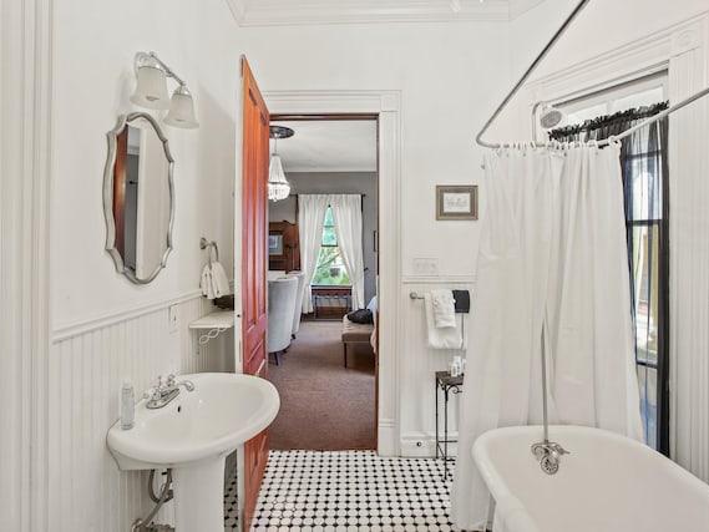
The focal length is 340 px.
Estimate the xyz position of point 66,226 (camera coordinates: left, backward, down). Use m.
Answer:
(0.80, -0.94, -0.11)

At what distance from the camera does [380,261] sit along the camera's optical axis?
2.31 m

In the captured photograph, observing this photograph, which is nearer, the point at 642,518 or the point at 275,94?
the point at 642,518

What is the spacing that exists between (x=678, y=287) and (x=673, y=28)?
1160 mm

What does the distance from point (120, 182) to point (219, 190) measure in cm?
91

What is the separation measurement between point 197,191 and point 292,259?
4574mm

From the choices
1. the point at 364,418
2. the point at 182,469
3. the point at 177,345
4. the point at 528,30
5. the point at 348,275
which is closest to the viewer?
the point at 182,469

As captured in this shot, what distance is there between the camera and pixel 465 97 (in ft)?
7.44

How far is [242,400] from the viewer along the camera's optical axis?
1474mm

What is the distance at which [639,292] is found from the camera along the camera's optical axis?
1.69 meters

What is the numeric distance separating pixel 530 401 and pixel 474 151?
60.5 inches

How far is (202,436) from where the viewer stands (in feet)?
4.54

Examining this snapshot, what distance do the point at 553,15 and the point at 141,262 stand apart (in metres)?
2.56

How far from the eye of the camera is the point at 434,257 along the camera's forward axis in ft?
7.50

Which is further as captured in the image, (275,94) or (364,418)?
(364,418)

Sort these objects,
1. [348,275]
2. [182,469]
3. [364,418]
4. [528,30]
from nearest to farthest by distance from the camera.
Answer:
1. [182,469]
2. [528,30]
3. [364,418]
4. [348,275]

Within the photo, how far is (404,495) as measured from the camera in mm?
1949

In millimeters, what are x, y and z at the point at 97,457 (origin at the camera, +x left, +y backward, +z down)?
(792, -1049, 592)

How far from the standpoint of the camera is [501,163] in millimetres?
1459

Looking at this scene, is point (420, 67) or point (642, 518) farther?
point (420, 67)

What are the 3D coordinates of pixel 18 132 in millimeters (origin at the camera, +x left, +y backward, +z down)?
(783, -789, -310)

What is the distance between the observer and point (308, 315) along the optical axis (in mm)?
6486

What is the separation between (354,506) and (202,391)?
3.50 ft
